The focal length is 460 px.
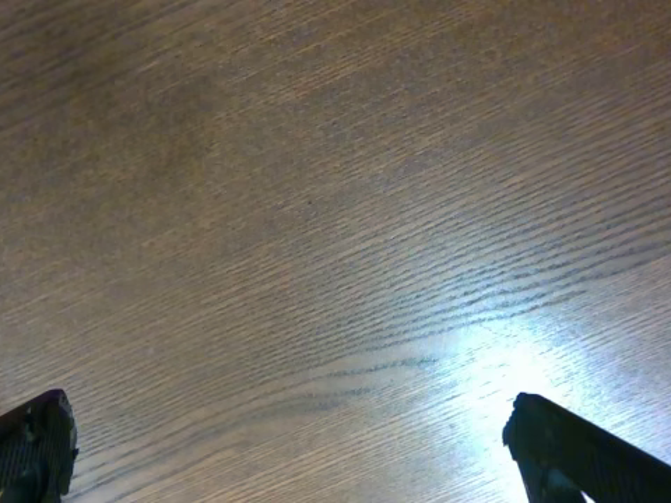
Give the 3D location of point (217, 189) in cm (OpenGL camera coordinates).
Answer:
(-5.0, 2.6, -18.6)

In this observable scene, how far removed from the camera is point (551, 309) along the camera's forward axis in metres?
0.223

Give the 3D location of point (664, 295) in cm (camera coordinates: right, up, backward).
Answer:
(15.5, -2.1, -23.0)

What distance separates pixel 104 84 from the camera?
17.1 cm

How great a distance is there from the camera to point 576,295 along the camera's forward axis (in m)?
0.223

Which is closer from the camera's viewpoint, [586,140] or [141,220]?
[141,220]

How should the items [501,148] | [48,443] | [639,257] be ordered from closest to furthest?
[48,443]
[501,148]
[639,257]

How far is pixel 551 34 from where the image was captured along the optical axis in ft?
0.645

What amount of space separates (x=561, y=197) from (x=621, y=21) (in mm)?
75

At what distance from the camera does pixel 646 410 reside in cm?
24.2

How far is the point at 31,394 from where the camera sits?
19.1cm

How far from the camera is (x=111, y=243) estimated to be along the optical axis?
184 mm

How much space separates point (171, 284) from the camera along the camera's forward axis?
0.191 m

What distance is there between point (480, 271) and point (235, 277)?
110 mm

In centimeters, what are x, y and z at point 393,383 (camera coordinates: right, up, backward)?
(2.7, -6.2, -21.8)

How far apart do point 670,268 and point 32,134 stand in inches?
11.38

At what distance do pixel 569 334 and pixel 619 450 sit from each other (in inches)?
6.66

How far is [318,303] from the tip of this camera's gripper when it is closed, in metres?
0.110

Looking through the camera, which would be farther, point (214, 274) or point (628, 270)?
point (628, 270)

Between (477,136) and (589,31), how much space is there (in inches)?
2.45

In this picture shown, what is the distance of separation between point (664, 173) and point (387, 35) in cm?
14.0

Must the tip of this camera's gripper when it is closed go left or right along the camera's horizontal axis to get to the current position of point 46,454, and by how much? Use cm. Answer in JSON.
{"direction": "left", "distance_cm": 4.4}

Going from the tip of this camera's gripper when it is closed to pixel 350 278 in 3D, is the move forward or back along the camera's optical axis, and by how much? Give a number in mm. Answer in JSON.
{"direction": "forward", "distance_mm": 109}

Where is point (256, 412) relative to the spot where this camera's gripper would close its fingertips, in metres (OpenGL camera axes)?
(-0.027, -0.041, -0.115)

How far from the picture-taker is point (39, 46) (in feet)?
0.539

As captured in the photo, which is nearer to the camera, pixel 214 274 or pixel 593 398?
pixel 214 274

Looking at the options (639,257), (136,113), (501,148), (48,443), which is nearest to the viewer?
(48,443)
